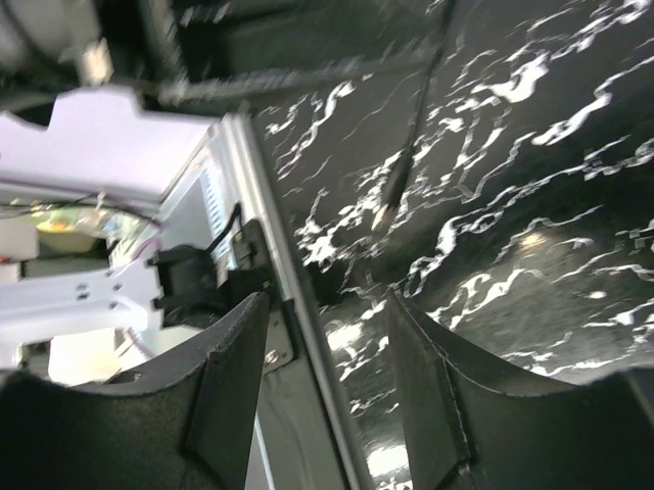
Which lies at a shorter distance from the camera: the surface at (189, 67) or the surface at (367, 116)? surface at (189, 67)
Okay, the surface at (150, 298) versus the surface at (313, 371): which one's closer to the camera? surface at (150, 298)
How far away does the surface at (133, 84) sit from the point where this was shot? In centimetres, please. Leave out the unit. 11.5
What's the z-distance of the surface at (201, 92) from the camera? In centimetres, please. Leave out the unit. 12.0
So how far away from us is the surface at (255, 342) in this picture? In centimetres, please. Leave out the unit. 12.6
